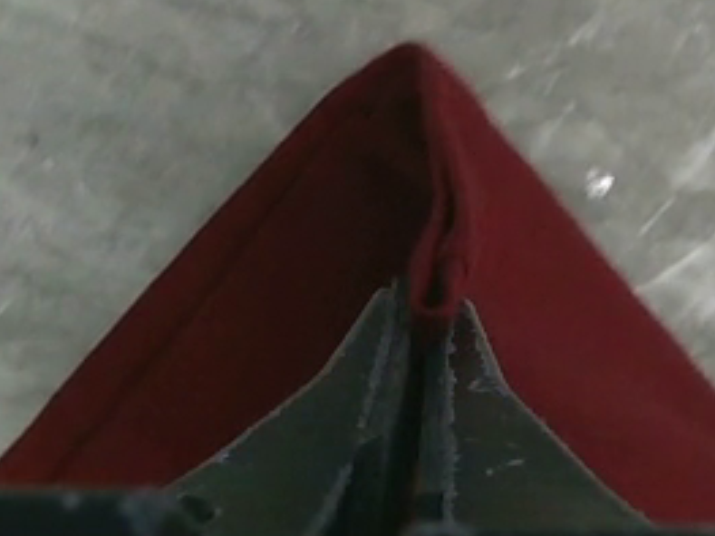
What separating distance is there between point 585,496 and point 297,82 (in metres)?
0.164

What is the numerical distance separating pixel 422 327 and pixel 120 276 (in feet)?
0.385

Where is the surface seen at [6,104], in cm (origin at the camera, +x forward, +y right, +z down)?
(21.8, -6.9, -3.3)

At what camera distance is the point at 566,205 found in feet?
0.832

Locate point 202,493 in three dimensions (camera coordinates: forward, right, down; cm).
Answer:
(8.2, -1.1, 1.7)

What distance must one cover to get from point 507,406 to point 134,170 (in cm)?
14.3

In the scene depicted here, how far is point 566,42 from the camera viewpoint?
24.4 cm

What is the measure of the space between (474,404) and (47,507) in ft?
0.227

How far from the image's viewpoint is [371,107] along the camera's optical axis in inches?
9.14

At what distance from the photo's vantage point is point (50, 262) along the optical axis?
0.228 m

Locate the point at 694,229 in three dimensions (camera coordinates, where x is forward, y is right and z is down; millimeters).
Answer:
(265, 86, -10)

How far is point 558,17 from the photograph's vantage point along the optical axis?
242mm

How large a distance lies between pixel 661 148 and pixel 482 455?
0.186 meters

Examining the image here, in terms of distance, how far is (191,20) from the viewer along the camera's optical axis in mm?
223

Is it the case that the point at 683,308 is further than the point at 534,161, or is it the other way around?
the point at 683,308

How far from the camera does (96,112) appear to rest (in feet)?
0.731

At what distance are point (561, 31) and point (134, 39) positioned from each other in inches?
3.79

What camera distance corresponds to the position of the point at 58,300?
0.230m

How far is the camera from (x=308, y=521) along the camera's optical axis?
0.076m
